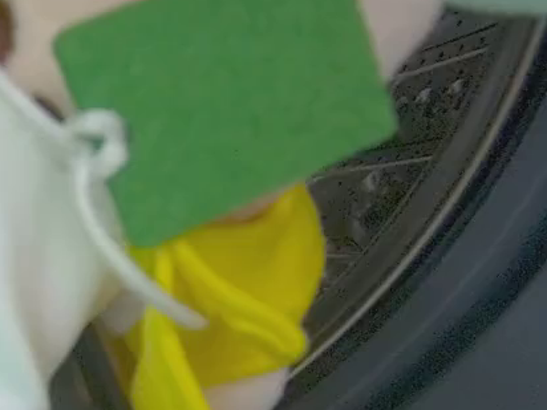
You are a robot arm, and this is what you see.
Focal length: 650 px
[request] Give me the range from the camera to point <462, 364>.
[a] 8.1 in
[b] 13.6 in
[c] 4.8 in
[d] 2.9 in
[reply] [a] 8.1 in
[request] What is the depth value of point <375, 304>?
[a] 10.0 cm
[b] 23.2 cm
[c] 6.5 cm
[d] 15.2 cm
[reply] [b] 23.2 cm
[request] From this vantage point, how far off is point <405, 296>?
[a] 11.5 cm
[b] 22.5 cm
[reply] [b] 22.5 cm
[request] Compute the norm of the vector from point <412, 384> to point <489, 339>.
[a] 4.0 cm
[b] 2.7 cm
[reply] [b] 2.7 cm
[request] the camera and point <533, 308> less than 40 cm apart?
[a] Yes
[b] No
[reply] [a] Yes
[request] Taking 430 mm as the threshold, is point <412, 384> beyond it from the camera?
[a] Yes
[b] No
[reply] [b] No
